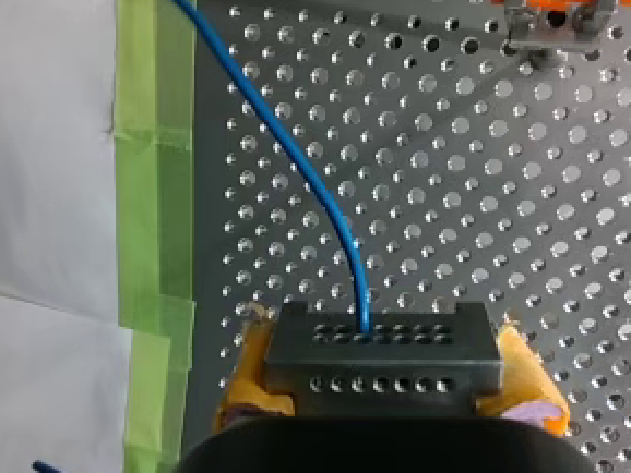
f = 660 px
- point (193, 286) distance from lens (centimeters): 41
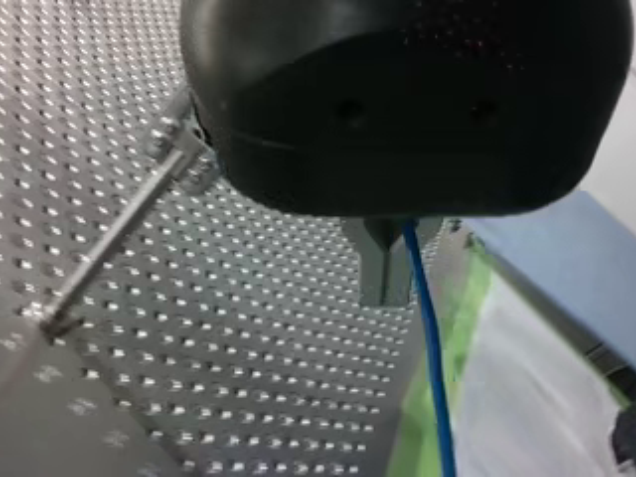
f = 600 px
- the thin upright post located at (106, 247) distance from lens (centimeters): 26
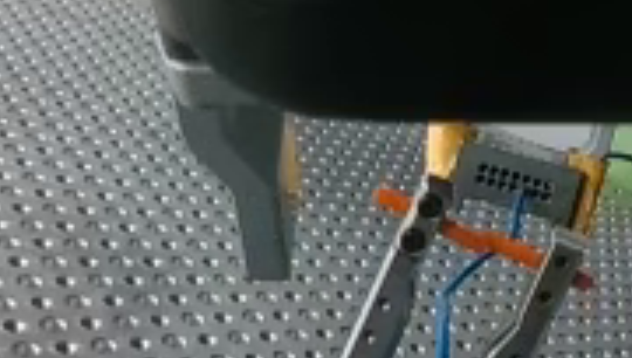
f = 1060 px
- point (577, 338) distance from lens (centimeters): 53
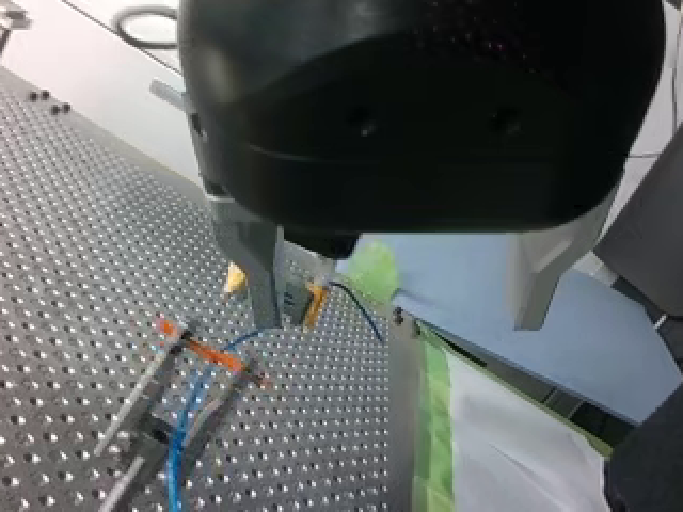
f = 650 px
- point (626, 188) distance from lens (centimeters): 150
